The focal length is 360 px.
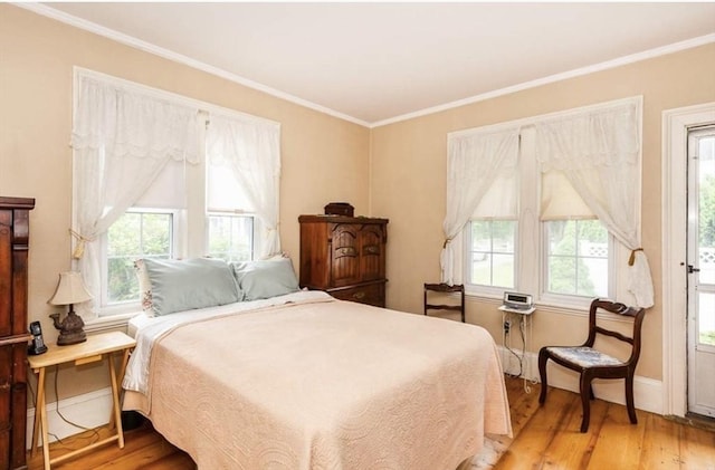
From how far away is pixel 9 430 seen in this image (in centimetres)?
187

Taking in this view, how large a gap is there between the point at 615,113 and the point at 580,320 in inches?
67.3

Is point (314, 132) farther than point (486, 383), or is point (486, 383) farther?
point (314, 132)

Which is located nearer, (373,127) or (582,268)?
(582,268)

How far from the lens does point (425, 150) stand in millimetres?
4074

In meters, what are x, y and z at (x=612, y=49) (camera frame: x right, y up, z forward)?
(1.90, 1.38, 2.71)

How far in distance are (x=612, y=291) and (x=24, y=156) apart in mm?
4259

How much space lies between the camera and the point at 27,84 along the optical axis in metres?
2.23

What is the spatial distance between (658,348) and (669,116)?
173 centimetres

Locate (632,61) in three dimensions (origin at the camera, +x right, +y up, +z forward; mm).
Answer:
(2130, 1339, 2818)

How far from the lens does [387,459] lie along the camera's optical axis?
1391 millimetres

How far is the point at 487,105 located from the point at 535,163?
2.54 ft

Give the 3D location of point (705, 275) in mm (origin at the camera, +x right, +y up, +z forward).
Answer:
(2498, -289, 2615)

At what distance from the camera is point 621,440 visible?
237 centimetres

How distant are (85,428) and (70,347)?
2.29 ft

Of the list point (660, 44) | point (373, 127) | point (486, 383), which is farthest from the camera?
point (373, 127)

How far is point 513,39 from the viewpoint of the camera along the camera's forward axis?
2.56m

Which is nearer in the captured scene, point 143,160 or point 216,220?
point 143,160

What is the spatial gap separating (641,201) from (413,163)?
7.01ft

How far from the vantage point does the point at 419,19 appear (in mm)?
2334

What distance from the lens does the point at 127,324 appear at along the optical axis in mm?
2605

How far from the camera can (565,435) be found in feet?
7.94

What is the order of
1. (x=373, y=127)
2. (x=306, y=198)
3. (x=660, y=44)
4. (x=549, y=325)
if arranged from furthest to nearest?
1. (x=373, y=127)
2. (x=306, y=198)
3. (x=549, y=325)
4. (x=660, y=44)
